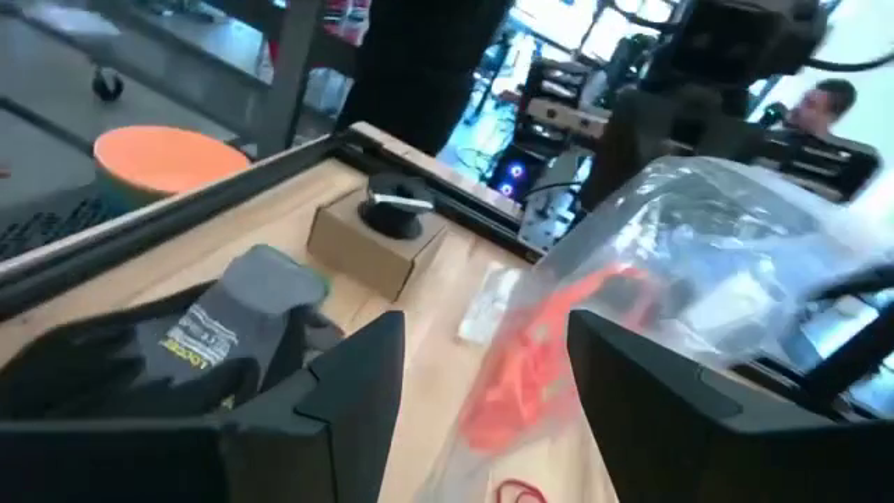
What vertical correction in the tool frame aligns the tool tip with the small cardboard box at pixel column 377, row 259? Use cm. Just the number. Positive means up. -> -9.2
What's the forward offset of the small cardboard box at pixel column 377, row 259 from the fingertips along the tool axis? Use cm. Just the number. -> 29.9
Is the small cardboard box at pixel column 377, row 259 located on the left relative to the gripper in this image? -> Yes
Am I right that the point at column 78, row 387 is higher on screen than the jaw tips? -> No
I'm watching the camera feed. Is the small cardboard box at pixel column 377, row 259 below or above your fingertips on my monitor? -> Above
